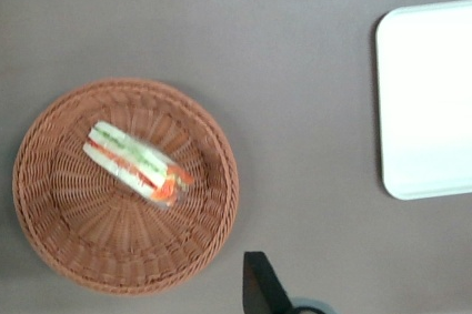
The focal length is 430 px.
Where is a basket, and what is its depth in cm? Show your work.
Location: (71, 231)
Edges: (12, 186), (238, 186)
Size in the image = 238 − 12 = 226 px
Physical size ≈ 29.3 cm
Distance = focal length × physical size ÷ size in the image = 430 × 29.3 ÷ 226 = 55.7 cm
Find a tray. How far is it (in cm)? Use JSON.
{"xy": [454, 98], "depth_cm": 59.9}
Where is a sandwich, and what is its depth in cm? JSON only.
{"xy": [139, 162], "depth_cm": 50.2}
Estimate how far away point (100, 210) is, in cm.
60.9
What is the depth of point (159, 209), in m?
0.60
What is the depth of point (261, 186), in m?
0.62
